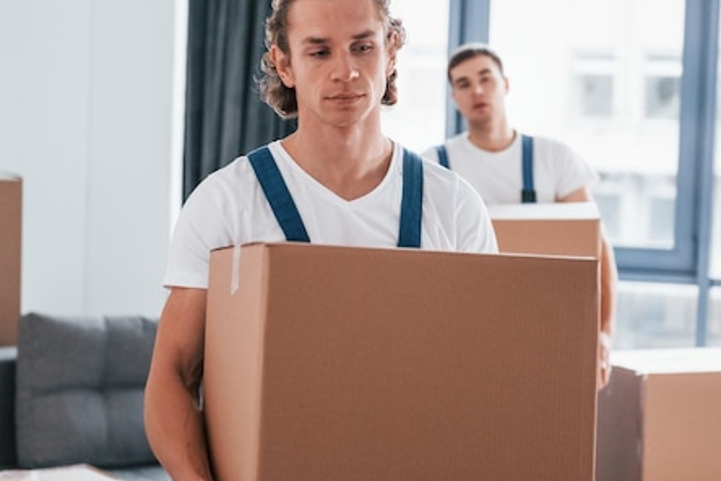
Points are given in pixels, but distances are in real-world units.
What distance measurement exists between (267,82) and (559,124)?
3313mm

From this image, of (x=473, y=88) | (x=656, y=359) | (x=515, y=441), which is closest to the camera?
(x=515, y=441)

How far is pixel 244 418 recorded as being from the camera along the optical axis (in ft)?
4.10

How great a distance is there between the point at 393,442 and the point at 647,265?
3744 mm

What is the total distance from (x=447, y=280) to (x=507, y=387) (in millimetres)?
118

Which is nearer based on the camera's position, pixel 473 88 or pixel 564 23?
pixel 473 88

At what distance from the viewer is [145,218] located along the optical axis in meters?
4.78

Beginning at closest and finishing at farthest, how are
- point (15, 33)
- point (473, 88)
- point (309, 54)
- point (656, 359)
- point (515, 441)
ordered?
point (515, 441)
point (309, 54)
point (656, 359)
point (473, 88)
point (15, 33)

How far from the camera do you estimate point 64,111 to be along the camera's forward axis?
15.2ft

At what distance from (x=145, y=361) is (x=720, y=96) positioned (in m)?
2.33

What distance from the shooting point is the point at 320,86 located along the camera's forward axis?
4.78 ft

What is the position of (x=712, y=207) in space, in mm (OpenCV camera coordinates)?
(1281, -121, 4752)

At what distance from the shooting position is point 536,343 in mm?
1256

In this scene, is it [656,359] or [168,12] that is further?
[168,12]

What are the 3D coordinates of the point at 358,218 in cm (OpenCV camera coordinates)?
(0, -2, 147)

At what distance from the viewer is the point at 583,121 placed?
15.9 feet

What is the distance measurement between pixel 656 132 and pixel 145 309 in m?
1.98

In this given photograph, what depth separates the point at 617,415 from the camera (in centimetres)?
288

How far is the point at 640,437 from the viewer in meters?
2.77

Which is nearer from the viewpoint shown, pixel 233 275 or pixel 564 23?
pixel 233 275

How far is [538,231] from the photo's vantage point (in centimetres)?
306

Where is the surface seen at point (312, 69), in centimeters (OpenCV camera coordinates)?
(-5, -19, 147)

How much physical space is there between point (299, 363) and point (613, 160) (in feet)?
12.3
